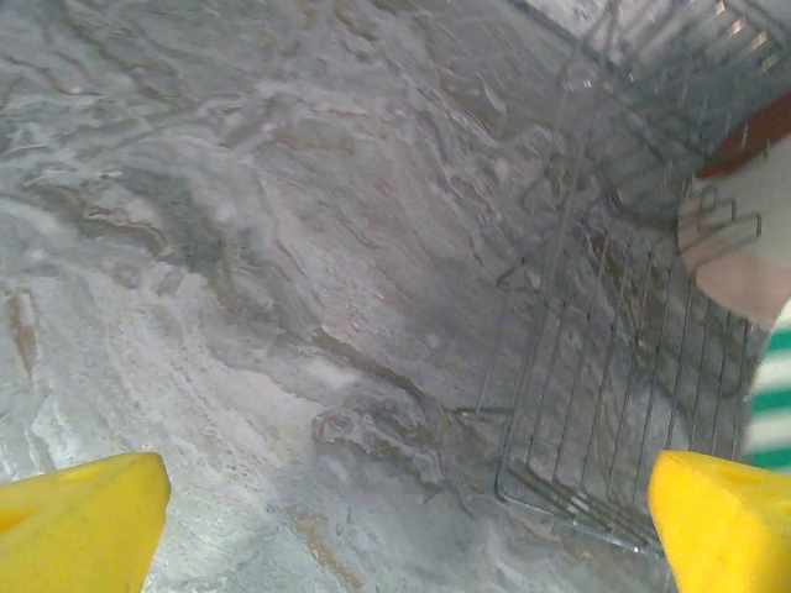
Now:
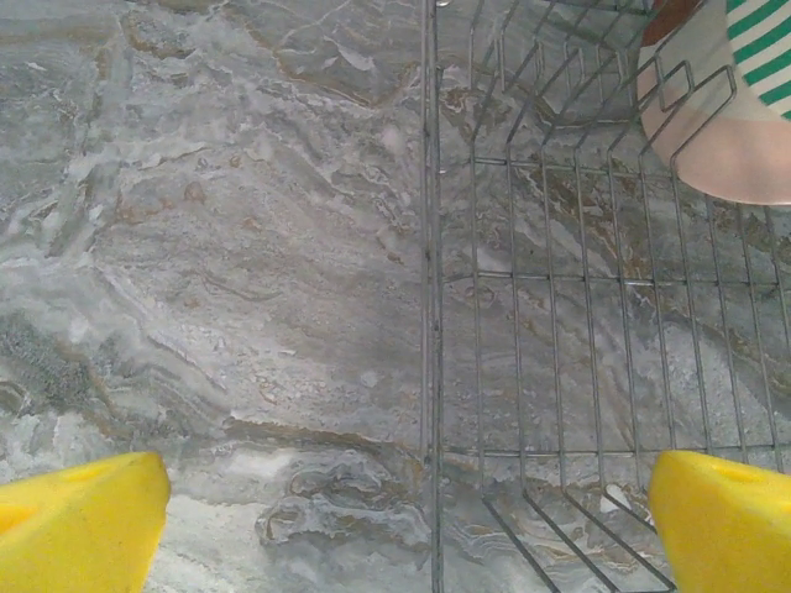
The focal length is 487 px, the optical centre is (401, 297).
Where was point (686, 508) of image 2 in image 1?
on the gripper
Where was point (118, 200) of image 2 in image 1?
[287, 125]
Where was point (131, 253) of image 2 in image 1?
[285, 170]
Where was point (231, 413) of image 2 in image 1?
[322, 325]
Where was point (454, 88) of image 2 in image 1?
[555, 151]
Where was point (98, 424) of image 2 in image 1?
[216, 292]
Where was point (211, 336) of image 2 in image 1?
[326, 260]
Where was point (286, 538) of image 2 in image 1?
[333, 439]
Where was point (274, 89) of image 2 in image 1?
[429, 94]
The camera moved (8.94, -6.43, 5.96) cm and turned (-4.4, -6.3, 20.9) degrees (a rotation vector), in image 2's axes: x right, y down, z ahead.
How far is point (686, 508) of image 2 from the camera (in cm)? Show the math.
In image 1: it moves with the camera, so can't triangulate
Depth ≈ 8.2 cm
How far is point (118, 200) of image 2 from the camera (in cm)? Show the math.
In image 1: (287, 125)
Lens distortion: small
Without the rotation = (287, 125) rotated by (4.4, 6.3, -20.9) degrees = (279, 131)
Parallax in x = 279 - 118 = 161 px
Pixels from centre = 279 - 401 = -122 px
Depth = (focal length · move right - pixels from centre · move ahead) / parallax = (487 · 8.94 - (-122) · 5.96) / 161 = (4353.78 - (-727.12)) / 161 = 5080.9 / 161 = 31.6 cm
